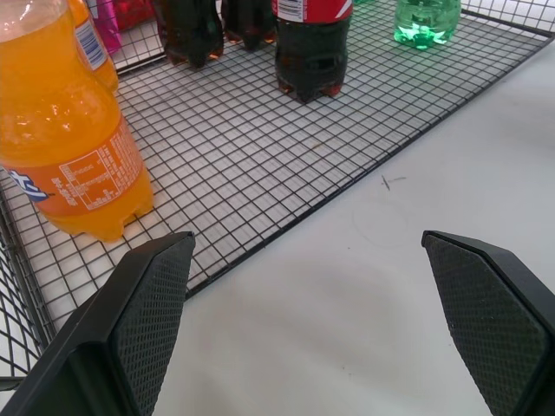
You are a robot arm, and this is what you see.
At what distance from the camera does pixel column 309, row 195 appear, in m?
0.222 m
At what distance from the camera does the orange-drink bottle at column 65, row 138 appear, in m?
0.159 m
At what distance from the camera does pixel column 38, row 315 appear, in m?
0.178 m
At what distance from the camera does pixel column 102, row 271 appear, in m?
0.197 m
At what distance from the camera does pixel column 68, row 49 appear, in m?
0.153 m
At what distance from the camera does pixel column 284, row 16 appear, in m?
0.243 m
